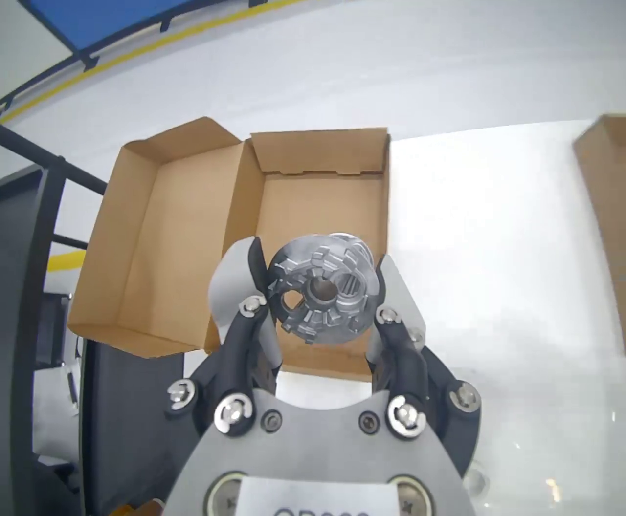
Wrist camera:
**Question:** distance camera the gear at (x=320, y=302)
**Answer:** About 11.6 centimeters.

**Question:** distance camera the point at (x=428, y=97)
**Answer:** About 95.0 centimeters.

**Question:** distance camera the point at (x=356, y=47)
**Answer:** About 107.7 centimeters.

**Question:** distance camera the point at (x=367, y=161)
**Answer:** About 34.3 centimeters.

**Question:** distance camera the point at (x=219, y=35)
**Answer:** About 129.5 centimeters.

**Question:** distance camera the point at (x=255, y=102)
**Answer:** About 113.4 centimeters.

